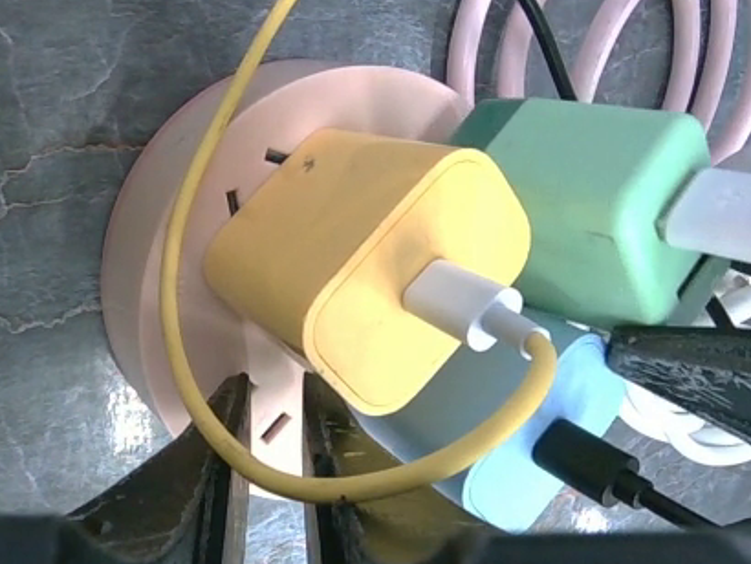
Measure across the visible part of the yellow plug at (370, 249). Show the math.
Real size ~ 3.9 cm
Edges: (290, 346), (456, 149)
Apparent size = sqrt((456 - 290)**2 + (346 - 149)**2) = 258 px
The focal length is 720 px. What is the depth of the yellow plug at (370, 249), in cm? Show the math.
Distance = focal length * real size / apparent size = 720 * 3.9 / 258 = 10.9 cm
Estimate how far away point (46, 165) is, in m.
0.149
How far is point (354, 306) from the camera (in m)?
0.107
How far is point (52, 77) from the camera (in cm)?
14.4
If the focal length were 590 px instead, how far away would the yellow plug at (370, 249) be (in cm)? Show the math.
Distance = focal length * real size / apparent size = 590 * 3.9 / 258 = 8.9 cm
